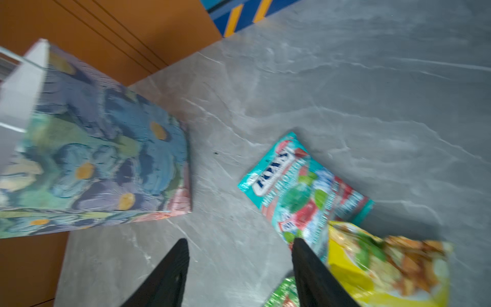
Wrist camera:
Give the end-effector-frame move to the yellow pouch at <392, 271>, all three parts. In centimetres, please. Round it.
right 16 centimeters, down 10 centimeters and forward 5 centimeters
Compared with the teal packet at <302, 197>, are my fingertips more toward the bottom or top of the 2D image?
bottom
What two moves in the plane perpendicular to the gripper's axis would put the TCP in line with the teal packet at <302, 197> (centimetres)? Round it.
right 9 centimeters and down 8 centimeters
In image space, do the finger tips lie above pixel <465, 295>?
yes
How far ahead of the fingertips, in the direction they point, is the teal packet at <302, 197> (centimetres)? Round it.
13 centimeters
